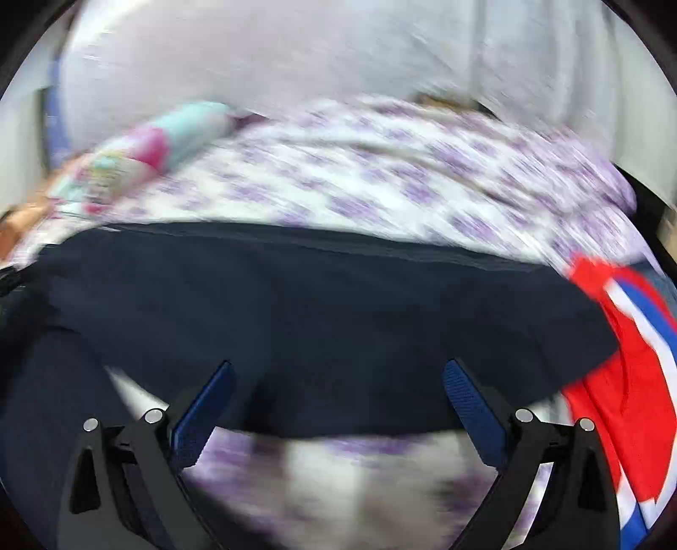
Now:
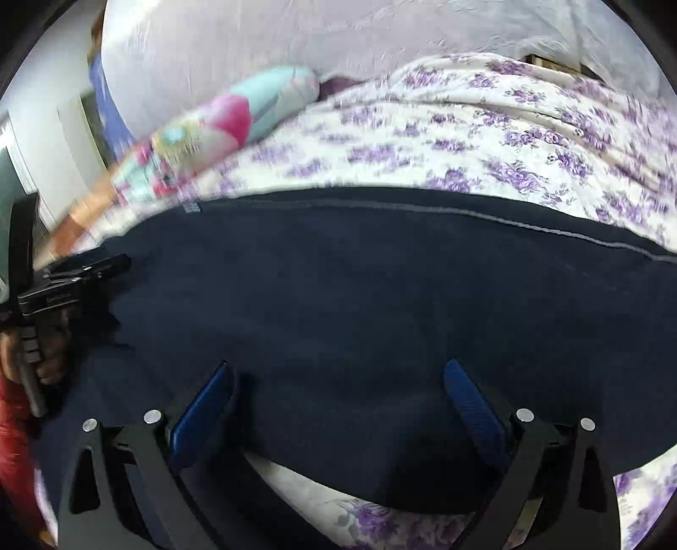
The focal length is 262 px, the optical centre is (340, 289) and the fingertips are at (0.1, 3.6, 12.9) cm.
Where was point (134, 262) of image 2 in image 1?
[71, 270]
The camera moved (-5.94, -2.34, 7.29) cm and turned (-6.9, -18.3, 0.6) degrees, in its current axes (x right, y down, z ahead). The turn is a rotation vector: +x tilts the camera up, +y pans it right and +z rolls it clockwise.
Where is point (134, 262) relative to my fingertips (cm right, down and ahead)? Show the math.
In image 1: (71, 270)
Lens distortion: too large to triangulate
Depth ≈ 20.3 cm
Right of the camera ≈ -20.8 cm
Down from the camera ≈ -2.7 cm
Offset = (right, down, depth) − fingertips = (-20.8, -2.7, 20.3) − (0.1, 3.6, 12.9) = (-20.9, -6.3, 7.4) cm
If I closed now, would that point be between the fingertips? no
